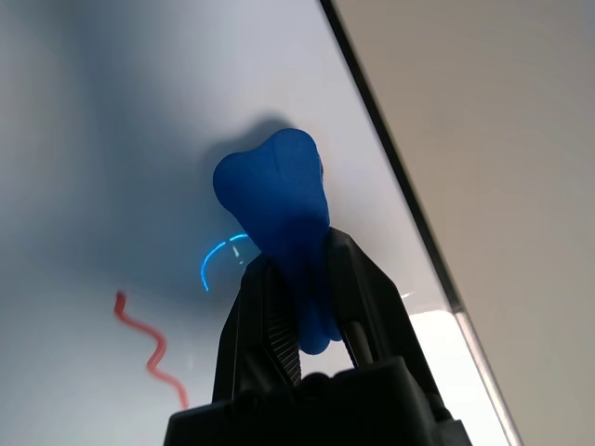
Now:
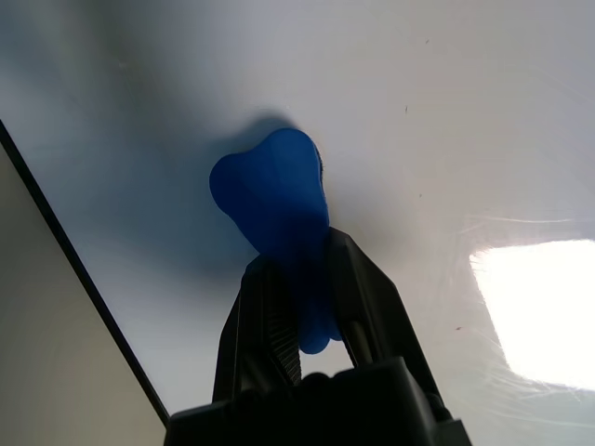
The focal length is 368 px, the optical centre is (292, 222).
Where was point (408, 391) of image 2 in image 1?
on the gripper
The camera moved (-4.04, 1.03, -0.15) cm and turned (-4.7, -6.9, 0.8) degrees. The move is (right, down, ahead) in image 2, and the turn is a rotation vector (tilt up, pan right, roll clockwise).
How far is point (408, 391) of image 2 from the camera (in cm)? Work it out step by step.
In image 1: it moves with the camera, so can't triangulate
Estimated depth ~ 6.0 cm
